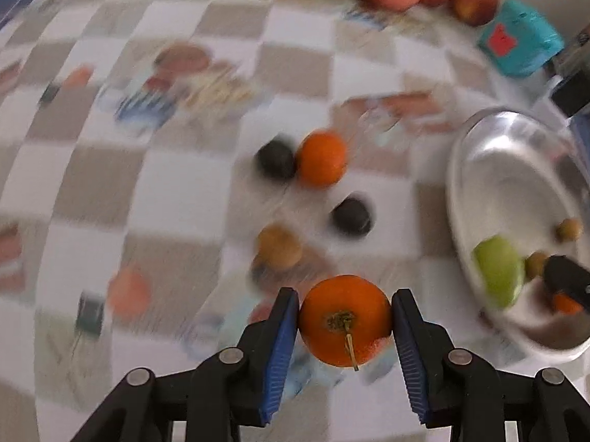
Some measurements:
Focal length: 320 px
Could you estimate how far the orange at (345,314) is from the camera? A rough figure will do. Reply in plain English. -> Seen from the camera, the orange at (345,314) lies at a depth of 4 inches.
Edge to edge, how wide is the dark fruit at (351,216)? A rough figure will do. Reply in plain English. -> Measured across, the dark fruit at (351,216) comes to 1 inch.
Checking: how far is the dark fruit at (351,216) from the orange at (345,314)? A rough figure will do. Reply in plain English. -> As the crow flies, the dark fruit at (351,216) to the orange at (345,314) is 4 inches.
